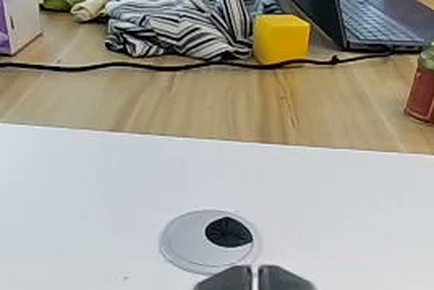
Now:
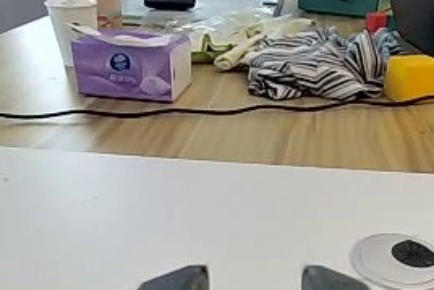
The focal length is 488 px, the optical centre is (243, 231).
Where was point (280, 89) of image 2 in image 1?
[140, 45]
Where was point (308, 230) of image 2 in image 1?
[123, 208]
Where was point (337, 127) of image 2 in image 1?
[195, 89]
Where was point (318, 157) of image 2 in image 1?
[164, 124]
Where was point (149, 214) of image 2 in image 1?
out of view
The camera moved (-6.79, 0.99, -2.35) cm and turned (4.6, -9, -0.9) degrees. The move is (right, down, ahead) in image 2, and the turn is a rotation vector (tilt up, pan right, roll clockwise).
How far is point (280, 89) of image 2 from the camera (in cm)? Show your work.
Match in image 1: (140, 45)
Lens distortion: small
Without the rotation = (140, 45) rotated by (-4.6, 9, 0.9) degrees = (222, 91)
Shift in x = 222 - 280 = -58 px
Pixels from centre = 222 - 243 = -21 px
Depth = (focal length * move right - pixels from centre * move ahead) / shift = (488 * (-6.79) - (-21) * (-2.35)) / (-58) = (-3313.52 - 49.35) / (-58) = -3362.87 / (-58) = 58.0 cm
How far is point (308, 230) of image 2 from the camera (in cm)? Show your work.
Match in image 1: (123, 208)
Lens distortion: small
Without the rotation = (123, 208) rotated by (-4.6, 9, 0.9) degrees = (202, 246)
Shift in x = 202 - 308 = -106 px
Pixels from centre = 202 - 243 = -41 px
Depth = (focal length * move right - pixels from centre * move ahead) / shift = (488 * (-6.79) - (-41) * (-2.35)) / (-106) = (-3313.52 - 96.35) / (-106) = -3409.87 / (-106) = 32.2 cm
